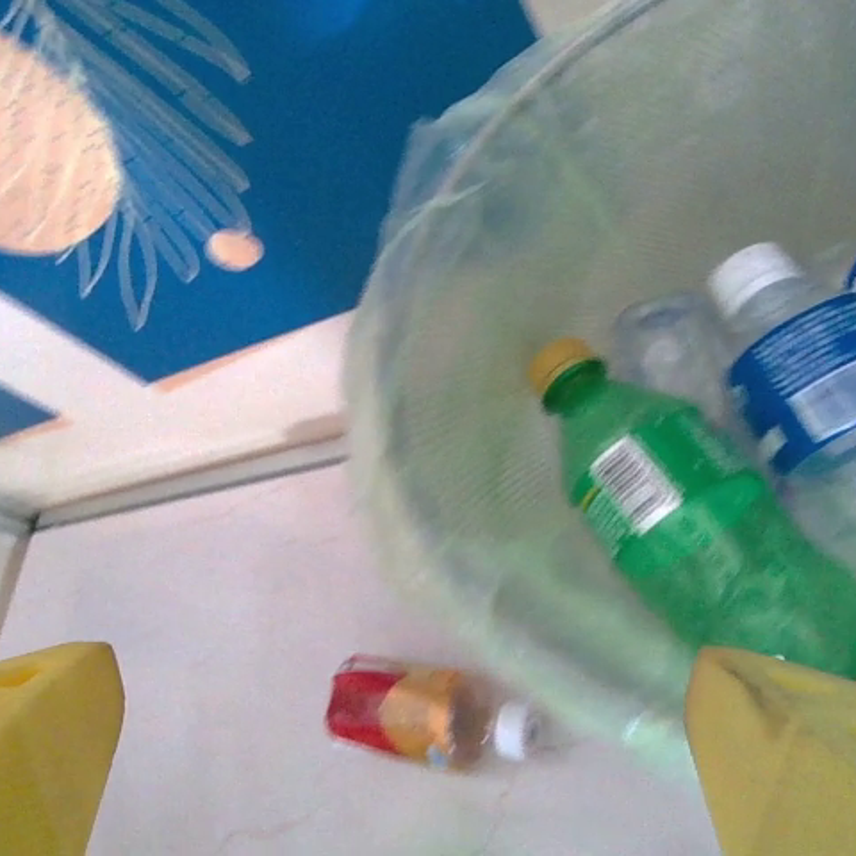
When handing tools across in bottom-to-top image order, which of the white cap at (x=760, y=266) or the green bottle at (x=696, y=530) passes over last?

the white cap

If you edit the photo so the yellow cap at (x=569, y=352) and the white cap at (x=760, y=266) trade places, would the yellow cap at (x=569, y=352) then be on the right or left of the white cap at (x=760, y=266)?

right

Which way should the wrist shift in the image, right or left, to go from hovering above the yellow cap at (x=569, y=352) to hovering above the white cap at (x=760, y=266)?

right

